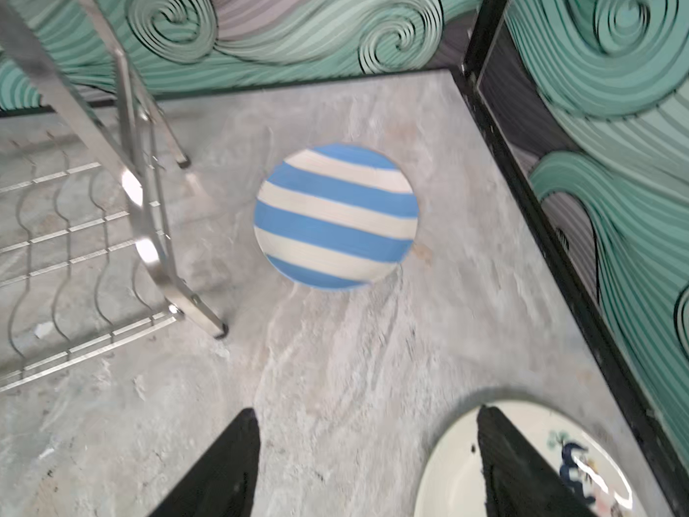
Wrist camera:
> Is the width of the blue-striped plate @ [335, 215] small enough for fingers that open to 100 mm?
nope
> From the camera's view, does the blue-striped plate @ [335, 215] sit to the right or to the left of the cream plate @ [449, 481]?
left
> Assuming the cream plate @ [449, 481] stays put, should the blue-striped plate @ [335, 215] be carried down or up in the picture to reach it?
down
